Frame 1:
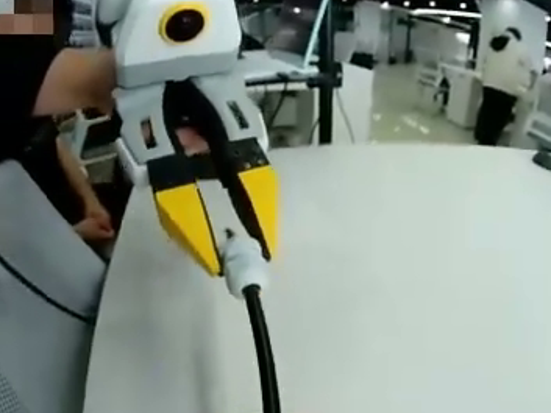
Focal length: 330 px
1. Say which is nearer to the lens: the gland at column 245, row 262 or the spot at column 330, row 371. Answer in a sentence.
The gland at column 245, row 262 is closer to the camera.
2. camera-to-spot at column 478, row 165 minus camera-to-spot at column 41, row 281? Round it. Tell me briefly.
About 35 centimetres further away.
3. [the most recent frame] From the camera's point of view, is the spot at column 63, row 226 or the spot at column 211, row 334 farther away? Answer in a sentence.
I think the spot at column 63, row 226.
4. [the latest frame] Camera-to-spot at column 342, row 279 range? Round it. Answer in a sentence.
The spot at column 342, row 279 sits about 31 centimetres away.
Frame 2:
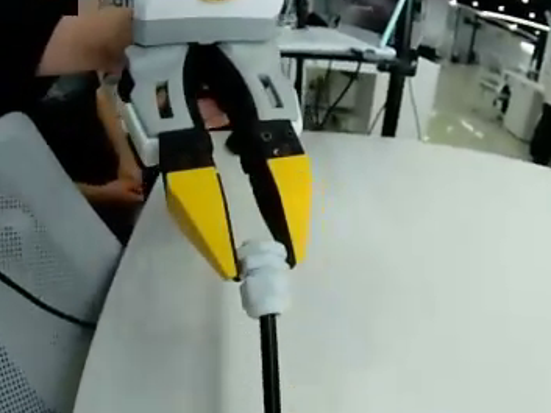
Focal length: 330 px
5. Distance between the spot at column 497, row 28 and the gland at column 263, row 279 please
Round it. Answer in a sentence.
My estimate is 586 centimetres.
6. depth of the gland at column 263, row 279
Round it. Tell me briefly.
Looks like 12 centimetres.
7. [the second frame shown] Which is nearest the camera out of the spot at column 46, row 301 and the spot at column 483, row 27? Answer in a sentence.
I'd say the spot at column 46, row 301.
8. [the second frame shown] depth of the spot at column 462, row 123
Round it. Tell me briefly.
Around 317 centimetres.
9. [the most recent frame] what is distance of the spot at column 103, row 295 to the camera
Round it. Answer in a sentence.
The camera is 25 centimetres from the spot at column 103, row 295.
